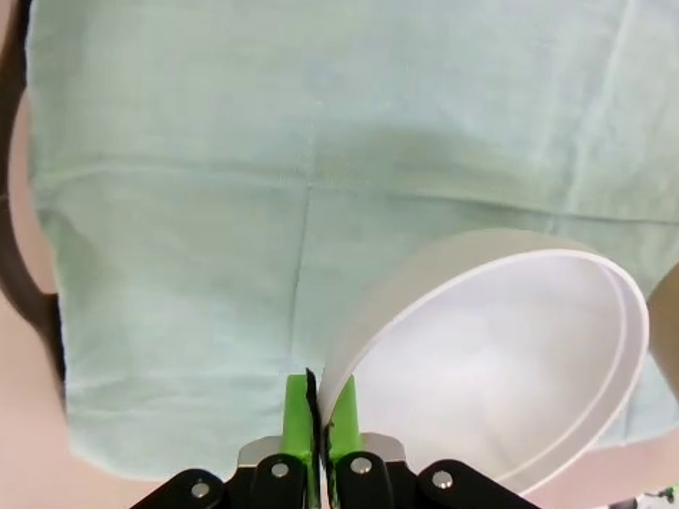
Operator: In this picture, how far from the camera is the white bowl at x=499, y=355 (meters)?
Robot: around 0.182 m
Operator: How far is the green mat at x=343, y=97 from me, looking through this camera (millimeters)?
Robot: around 172 mm
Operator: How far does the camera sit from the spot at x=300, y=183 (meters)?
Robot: around 0.187 m
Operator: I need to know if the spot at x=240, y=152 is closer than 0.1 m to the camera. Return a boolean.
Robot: false
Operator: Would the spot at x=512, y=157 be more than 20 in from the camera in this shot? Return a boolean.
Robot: false
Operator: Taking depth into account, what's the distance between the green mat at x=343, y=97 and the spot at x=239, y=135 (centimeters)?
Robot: around 3.8 cm
